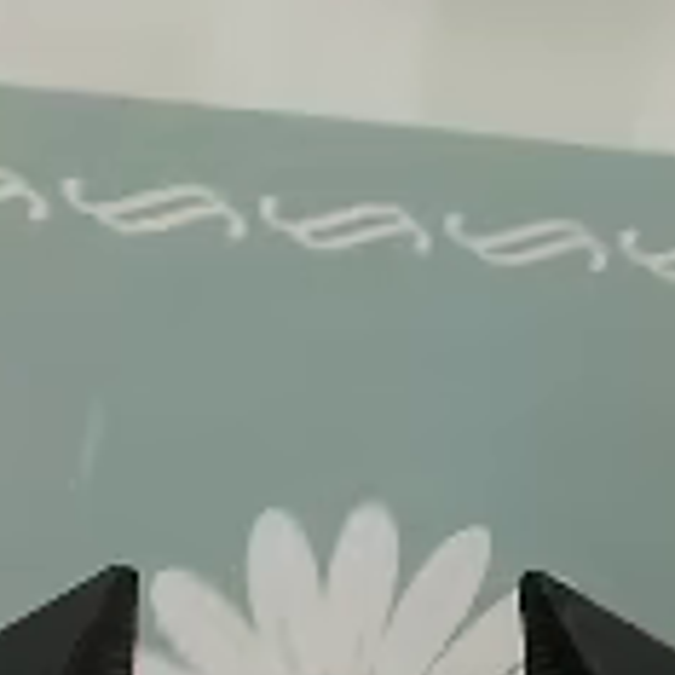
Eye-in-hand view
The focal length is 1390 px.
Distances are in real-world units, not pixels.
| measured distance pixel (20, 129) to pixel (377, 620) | 11.7 centimeters. |
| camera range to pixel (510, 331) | 26.6 centimeters. |
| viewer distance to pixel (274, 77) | 24.8 centimeters. |
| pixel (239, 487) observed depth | 26.4 centimeters. |
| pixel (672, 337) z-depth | 27.2 centimeters. |
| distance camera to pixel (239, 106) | 24.8 centimeters. |
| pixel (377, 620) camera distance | 27.5 centimeters. |
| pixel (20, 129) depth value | 24.2 centimeters. |
